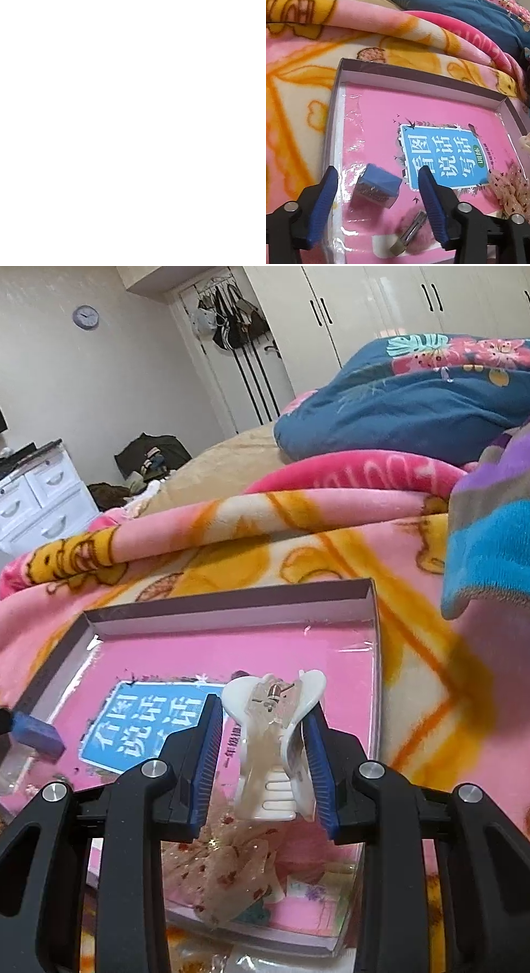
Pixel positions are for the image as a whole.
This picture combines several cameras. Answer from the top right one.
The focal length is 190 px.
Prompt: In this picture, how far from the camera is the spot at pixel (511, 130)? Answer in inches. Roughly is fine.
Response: 12 inches

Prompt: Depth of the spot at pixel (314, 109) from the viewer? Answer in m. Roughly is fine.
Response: 0.20 meters

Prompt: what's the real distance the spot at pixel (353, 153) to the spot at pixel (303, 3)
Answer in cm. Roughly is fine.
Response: 26 centimeters

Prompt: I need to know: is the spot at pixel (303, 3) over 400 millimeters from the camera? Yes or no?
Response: No

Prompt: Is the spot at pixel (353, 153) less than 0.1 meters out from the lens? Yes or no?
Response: No

